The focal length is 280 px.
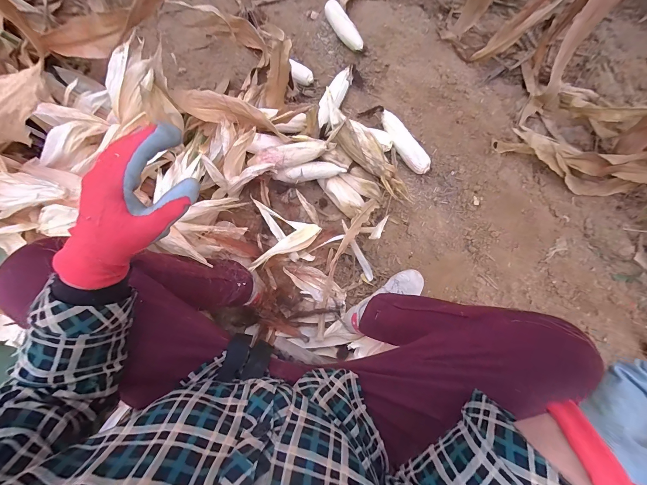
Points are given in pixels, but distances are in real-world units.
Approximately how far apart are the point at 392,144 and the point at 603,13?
1.858ft

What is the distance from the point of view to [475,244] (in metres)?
0.725

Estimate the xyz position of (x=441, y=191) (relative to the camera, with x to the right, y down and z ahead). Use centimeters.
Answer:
(33.0, -14.4, 76.8)

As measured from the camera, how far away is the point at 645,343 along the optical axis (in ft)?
2.074

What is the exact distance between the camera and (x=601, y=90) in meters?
0.858

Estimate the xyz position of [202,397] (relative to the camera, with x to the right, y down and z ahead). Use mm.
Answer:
(-124, 159, 282)

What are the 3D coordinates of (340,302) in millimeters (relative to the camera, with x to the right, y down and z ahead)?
(45, 157, 714)

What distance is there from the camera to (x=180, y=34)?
3.201ft

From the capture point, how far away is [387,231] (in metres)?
0.803

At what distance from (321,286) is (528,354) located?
462 millimetres

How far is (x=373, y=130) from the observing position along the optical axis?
76.7cm

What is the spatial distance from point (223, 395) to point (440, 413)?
0.895ft

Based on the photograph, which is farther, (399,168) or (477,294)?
(399,168)

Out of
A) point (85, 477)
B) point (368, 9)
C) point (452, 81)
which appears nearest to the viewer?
point (85, 477)

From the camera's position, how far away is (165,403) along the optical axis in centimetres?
27.0

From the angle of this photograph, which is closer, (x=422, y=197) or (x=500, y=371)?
(x=500, y=371)

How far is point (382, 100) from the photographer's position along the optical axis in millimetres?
845

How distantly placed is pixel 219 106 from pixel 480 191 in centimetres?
74.1

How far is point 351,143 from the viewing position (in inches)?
27.90

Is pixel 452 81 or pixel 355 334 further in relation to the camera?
pixel 452 81

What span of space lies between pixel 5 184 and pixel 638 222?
149.6 cm

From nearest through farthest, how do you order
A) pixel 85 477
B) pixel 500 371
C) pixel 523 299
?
pixel 85 477, pixel 500 371, pixel 523 299

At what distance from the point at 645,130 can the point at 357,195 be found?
81.5 centimetres
